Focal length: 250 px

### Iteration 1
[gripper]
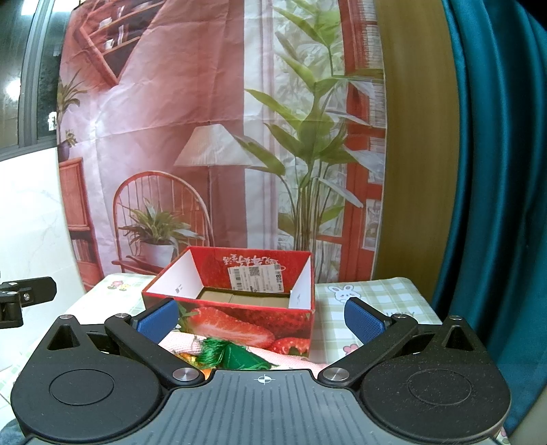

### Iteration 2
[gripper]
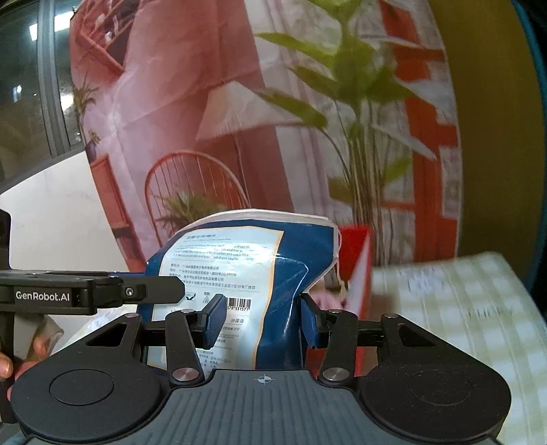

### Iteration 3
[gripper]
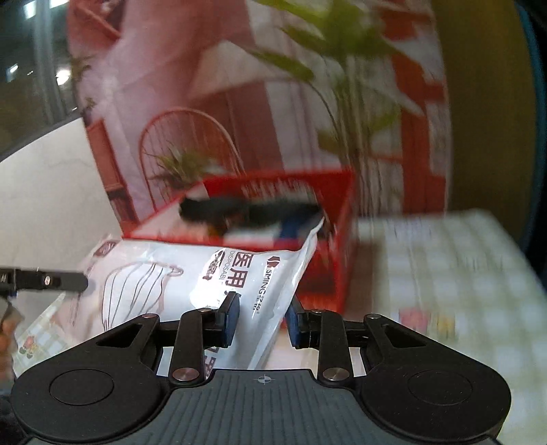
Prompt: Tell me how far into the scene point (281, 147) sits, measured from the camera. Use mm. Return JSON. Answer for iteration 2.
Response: {"result_mm": 552}

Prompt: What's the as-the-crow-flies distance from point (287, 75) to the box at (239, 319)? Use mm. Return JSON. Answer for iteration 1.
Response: {"result_mm": 619}

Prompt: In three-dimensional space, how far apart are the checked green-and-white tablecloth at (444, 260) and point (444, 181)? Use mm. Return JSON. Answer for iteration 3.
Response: {"result_mm": 229}

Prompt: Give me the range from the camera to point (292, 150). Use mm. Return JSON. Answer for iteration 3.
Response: {"result_mm": 580}

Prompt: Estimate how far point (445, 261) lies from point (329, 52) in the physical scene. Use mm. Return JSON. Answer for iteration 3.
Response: {"result_mm": 457}

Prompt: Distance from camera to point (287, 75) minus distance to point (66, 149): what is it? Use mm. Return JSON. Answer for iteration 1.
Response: {"result_mm": -209}

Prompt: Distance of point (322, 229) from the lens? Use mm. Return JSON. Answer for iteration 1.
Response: {"result_mm": 728}

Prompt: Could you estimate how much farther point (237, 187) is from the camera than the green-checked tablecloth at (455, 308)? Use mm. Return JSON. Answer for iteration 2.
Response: {"result_mm": 330}

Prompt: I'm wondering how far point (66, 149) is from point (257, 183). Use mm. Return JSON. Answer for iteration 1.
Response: {"result_mm": 855}

